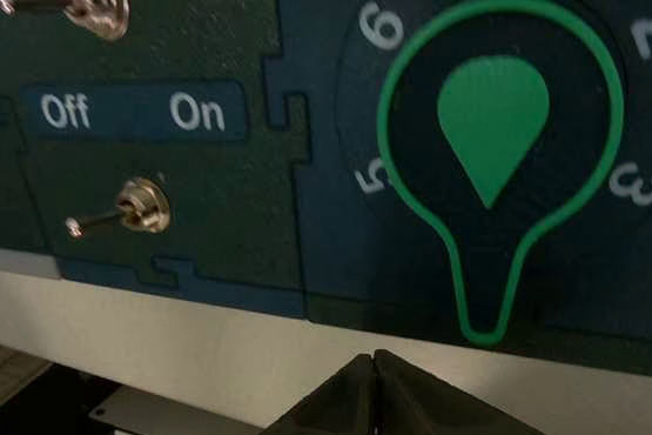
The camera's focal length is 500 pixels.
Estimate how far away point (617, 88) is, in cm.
7.8
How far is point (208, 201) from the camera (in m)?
0.141
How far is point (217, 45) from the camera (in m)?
0.119
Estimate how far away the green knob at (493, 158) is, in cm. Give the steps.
True span ≈ 4.1 cm
Edge pixels: (383, 88), (577, 212)
Span in pixels = √((577 − 383)² + (212 − 88)²) = 230 px
Depth = focal length × true span / span in pixels = 500 × 4.1 / 230 = 8.9 cm
